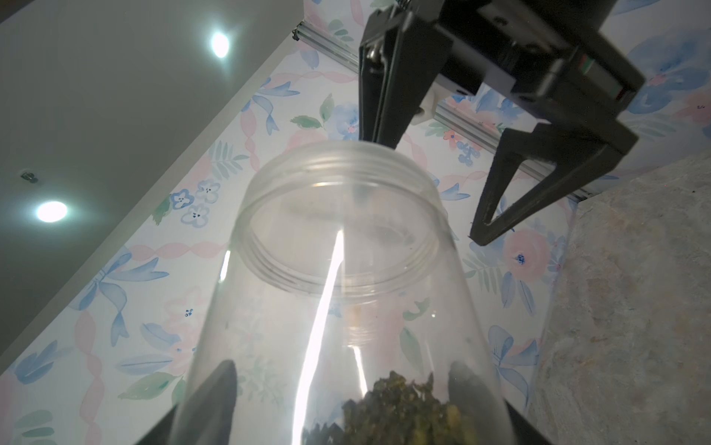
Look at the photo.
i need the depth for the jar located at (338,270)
69 millimetres.
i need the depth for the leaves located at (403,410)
54 millimetres.
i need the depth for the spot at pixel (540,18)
96 millimetres.
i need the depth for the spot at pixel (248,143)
665 millimetres.
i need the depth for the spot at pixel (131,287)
522 millimetres.
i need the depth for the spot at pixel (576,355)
490 millimetres.
